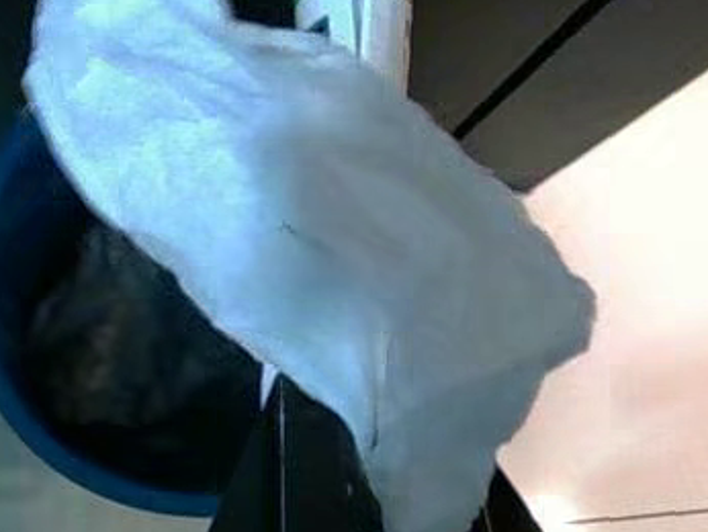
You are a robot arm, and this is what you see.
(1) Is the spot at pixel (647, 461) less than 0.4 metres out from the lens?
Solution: No
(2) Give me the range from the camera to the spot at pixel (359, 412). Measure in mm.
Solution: 78 millimetres
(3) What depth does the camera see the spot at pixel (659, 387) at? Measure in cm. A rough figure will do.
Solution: 97 centimetres
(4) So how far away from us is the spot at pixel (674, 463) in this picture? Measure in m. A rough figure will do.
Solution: 0.95 metres
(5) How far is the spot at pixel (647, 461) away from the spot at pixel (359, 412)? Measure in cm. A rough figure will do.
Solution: 94 centimetres
